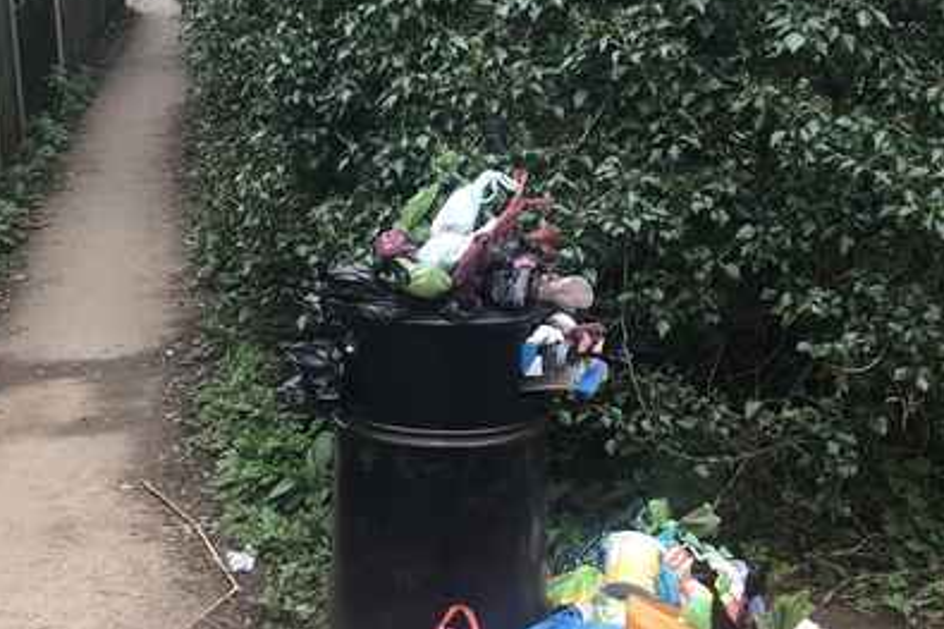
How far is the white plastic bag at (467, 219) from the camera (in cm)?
362.9
